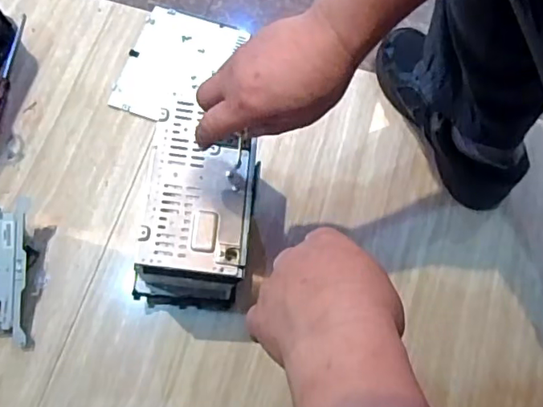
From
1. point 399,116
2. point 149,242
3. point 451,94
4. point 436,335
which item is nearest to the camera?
point 149,242

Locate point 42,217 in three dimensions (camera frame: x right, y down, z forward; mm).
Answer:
(-308, 18, 705)

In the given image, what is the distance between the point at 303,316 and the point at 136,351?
1.447ft

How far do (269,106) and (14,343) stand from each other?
0.486m

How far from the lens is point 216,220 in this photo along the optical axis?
1.671ft

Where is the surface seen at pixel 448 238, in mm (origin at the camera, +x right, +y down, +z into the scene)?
(224, 42, 705)

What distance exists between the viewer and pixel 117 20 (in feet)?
2.594

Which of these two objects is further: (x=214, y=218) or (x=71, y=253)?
(x=71, y=253)

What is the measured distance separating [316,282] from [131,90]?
1.781ft

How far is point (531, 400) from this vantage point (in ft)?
2.166

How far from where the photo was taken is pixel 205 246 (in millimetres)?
501

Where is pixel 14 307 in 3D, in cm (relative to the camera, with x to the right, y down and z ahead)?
(-31.6, 12.7, 65.3)

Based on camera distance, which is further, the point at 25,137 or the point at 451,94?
the point at 25,137

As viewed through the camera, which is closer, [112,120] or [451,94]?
[451,94]

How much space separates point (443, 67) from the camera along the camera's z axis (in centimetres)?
59.6

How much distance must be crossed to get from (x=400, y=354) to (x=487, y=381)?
473 millimetres

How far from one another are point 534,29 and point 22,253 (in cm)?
58.8

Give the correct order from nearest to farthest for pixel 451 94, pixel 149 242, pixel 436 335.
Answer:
pixel 149 242, pixel 451 94, pixel 436 335

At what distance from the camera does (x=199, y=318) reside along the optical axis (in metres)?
0.677

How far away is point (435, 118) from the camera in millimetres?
652

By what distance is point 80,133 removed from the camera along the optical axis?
0.741 meters

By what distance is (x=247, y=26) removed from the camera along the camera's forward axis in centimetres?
79.0

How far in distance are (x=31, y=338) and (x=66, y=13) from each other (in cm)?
48.2
